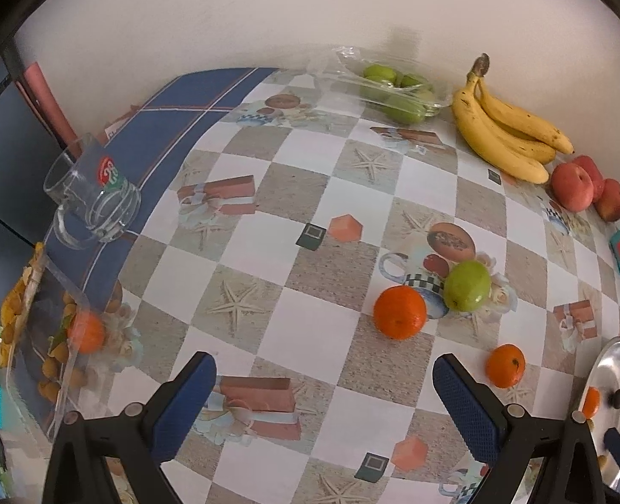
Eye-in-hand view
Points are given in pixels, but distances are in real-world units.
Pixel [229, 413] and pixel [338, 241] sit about 17.4cm from each other.
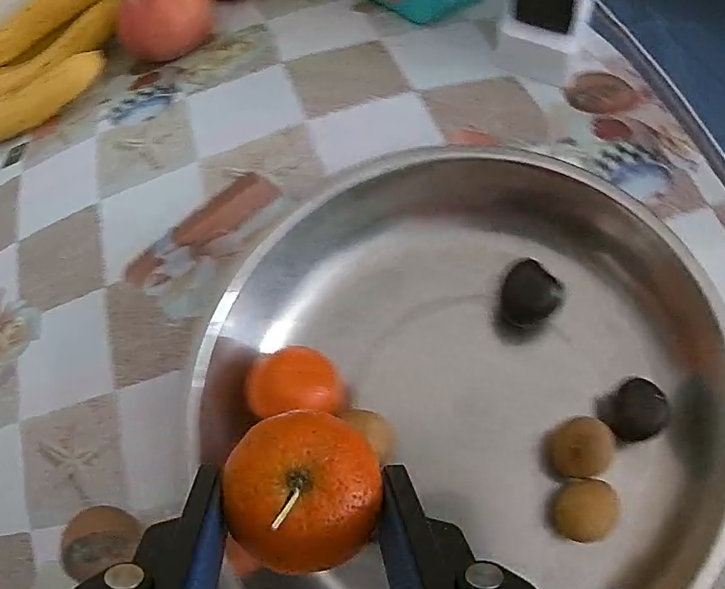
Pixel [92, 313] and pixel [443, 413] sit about 19.0cm from each other.
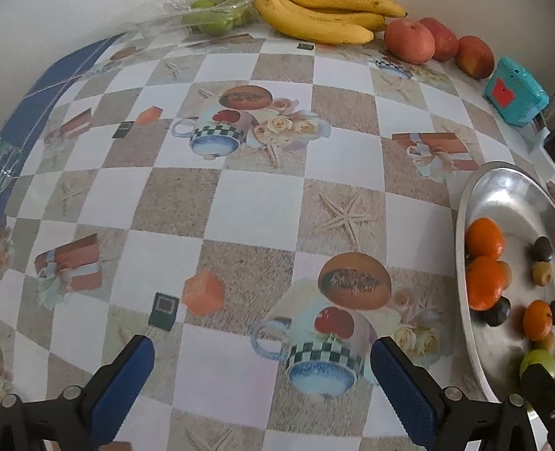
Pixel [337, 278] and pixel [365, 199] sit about 6.8cm from each other.
